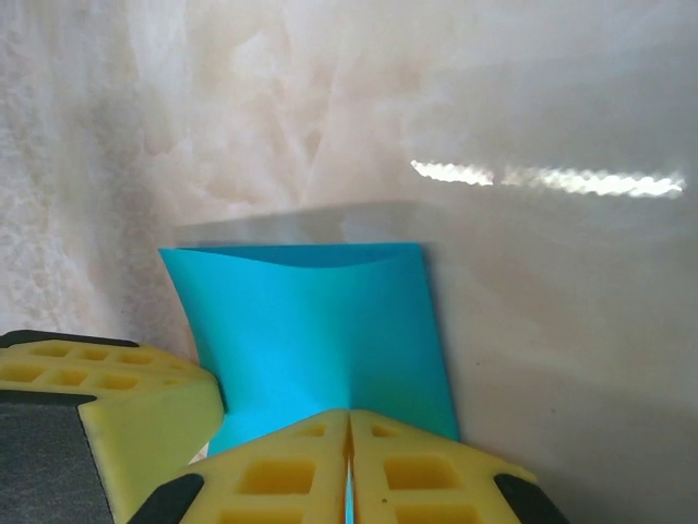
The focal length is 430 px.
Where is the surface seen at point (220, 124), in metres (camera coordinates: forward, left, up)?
(0.101, 0.030, 0.034)

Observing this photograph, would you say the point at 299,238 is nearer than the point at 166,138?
Yes

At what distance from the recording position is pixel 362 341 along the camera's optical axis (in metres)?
0.082

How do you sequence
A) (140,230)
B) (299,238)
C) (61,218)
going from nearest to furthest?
(299,238) < (140,230) < (61,218)

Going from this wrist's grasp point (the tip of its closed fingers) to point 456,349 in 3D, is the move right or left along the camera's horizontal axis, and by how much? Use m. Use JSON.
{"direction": "right", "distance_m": 0.017}

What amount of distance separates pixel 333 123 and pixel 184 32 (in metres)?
0.055

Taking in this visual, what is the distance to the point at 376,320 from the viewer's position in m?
0.078

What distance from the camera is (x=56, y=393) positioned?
0.341 feet

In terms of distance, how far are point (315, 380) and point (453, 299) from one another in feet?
0.135

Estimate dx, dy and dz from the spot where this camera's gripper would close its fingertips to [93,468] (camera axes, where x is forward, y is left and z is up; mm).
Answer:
(2, 58, -10)

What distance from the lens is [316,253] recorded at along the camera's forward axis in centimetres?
8.7

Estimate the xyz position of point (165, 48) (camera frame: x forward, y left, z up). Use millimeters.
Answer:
(111, 48, 57)

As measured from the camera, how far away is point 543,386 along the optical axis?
0.062m

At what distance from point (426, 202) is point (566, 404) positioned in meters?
0.036

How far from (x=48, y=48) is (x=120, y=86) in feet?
0.218

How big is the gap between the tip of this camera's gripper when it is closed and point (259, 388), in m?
0.032

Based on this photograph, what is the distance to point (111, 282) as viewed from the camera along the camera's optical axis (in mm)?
177

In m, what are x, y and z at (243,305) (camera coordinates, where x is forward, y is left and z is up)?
(0.108, 0.027, -0.010)

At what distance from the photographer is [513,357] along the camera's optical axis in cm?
6.4

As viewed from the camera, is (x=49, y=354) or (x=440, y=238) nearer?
(x=440, y=238)

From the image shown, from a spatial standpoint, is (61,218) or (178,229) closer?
(178,229)

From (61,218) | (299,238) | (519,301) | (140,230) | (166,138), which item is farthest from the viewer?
(61,218)

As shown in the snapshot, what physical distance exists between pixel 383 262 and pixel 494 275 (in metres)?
0.019

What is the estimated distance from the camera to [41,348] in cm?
12.8

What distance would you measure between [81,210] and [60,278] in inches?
2.76

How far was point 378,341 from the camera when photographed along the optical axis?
0.080 m

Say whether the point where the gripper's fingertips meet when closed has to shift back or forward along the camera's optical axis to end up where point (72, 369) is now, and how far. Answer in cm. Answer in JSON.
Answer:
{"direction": "forward", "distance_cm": 2.6}
